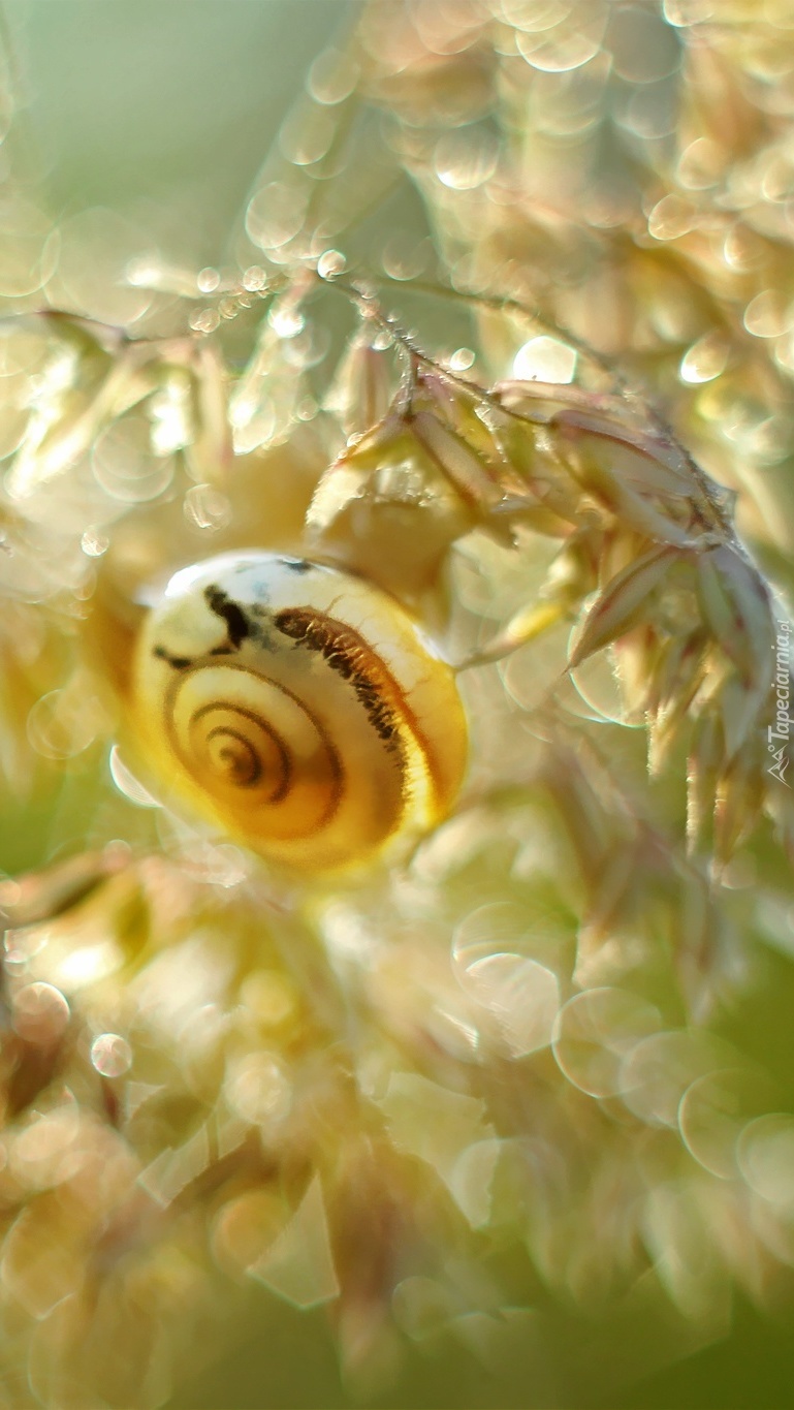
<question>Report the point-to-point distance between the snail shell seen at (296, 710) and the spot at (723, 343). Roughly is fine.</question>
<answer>3 cm</answer>
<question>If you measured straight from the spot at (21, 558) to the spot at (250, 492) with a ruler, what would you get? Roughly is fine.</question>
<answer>1 cm</answer>
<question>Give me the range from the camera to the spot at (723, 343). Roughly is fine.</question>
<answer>8 cm</answer>
